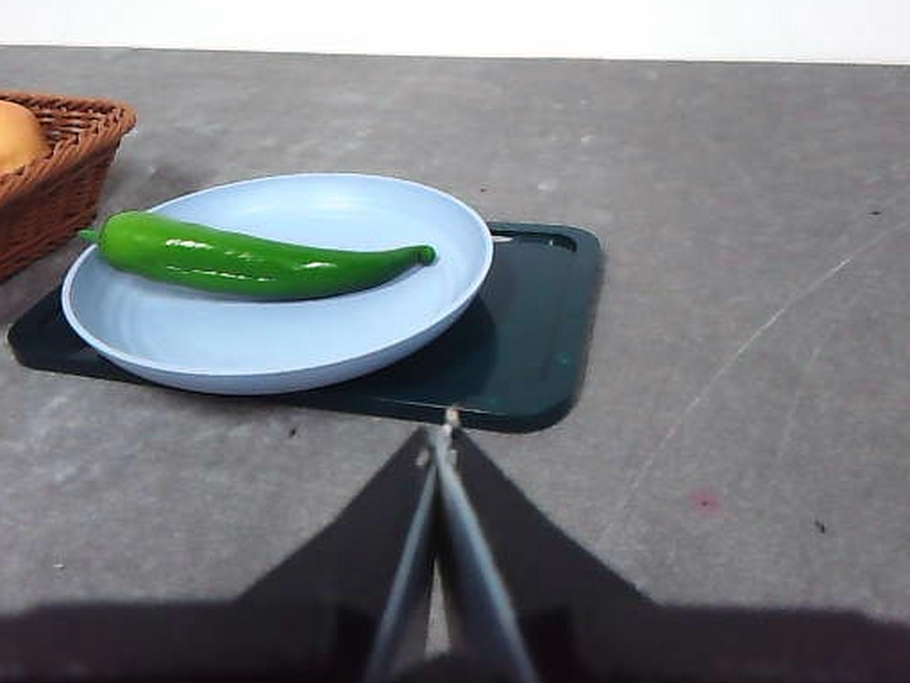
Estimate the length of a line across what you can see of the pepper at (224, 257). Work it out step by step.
Real size ≈ 14.4 cm
Edge pixels: (92, 242), (392, 278)
Size in pixels = √((392 - 92)² + (278 - 242)²) = 302 px
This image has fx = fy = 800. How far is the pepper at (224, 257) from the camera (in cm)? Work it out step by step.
Distance from the camera = focal length · real size / size in pixels = 800 · 14.4 / 302 = 38.1 cm
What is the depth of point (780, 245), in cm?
43.0
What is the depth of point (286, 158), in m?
0.574
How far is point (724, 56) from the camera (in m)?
0.710
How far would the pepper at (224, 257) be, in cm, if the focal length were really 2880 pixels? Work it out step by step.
Distance from the camera = focal length · real size / size in pixels = 2880 · 14.4 / 302 = 137.3 cm
